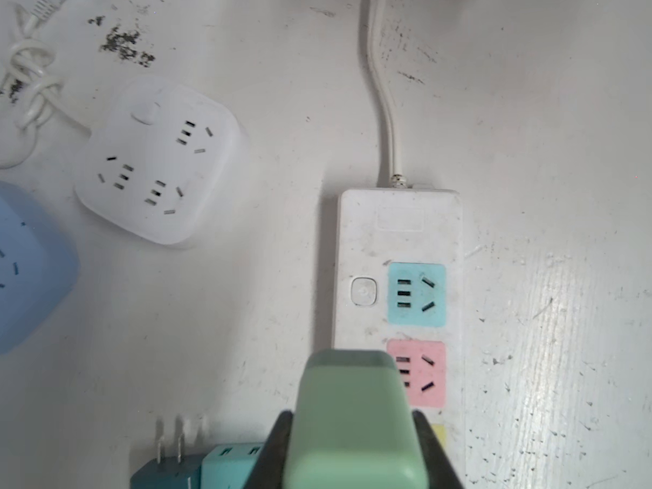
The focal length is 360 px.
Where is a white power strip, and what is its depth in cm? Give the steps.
Location: (397, 228)
Opposite edges: (333, 312), (460, 316)
Size in pixels = sqrt((460 - 333)**2 + (316 - 312)**2) = 127 px
True size ~ 7.5 cm
Depth = focal length * true size / size in pixels = 360 * 7.5 / 127 = 21.3 cm
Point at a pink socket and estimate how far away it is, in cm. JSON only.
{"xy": [426, 377], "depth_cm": 21.0}
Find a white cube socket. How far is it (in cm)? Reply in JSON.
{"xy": [162, 158], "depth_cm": 24.1}
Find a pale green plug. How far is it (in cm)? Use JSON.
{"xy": [356, 463], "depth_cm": 6.1}
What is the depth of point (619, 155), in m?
0.25
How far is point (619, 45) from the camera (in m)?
0.27
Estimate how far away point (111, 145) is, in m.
0.24
